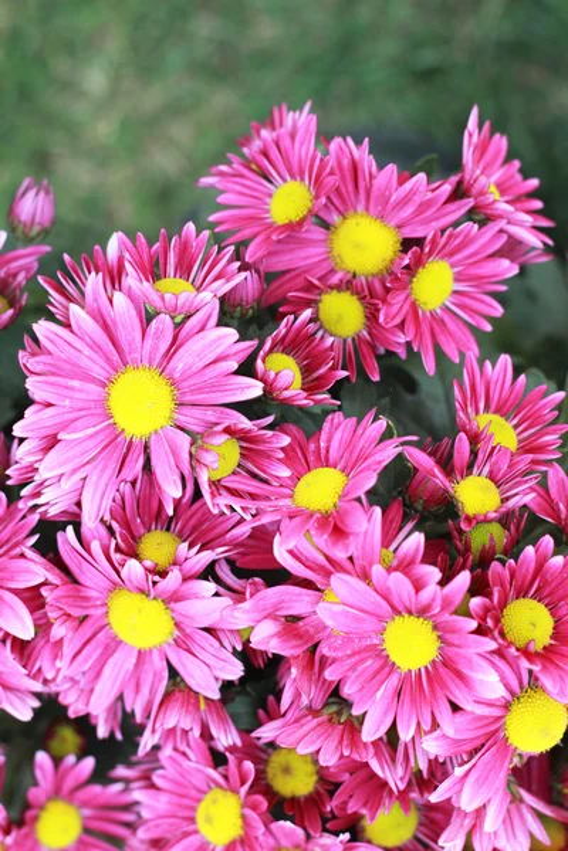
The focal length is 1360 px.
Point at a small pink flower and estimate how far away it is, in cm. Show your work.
Pixel: (33, 210)
Edges: (27, 238), (37, 183)
Span in the image = √((37 − 27)² + (238 − 183)²) = 56 px
Actual span ≈ 1.5 cm
Depth = focal length × actual span ÷ span in the image = 1360 × 1.5 ÷ 56 = 36.4 cm
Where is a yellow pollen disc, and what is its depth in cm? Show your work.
Pixel: (141, 400)
Edges: (131, 366), (149, 434)
Span in the image = √((149 − 131)² + (434 − 366)²) = 70 px
Actual span ≈ 1.5 cm
Depth = focal length × actual span ÷ span in the image = 1360 × 1.5 ÷ 70 = 29.1 cm
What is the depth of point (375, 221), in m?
0.326
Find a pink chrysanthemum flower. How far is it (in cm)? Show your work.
Pixel: (128, 396)
Edges: (17, 461), (236, 334)
Span in the image = √((236 − 17)² + (461 − 334)²) = 253 px
Actual span ≈ 5.5 cm
Depth = focal length × actual span ÷ span in the image = 1360 × 5.5 ÷ 253 = 29.6 cm
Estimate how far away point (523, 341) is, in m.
0.418
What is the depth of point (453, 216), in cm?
31.7
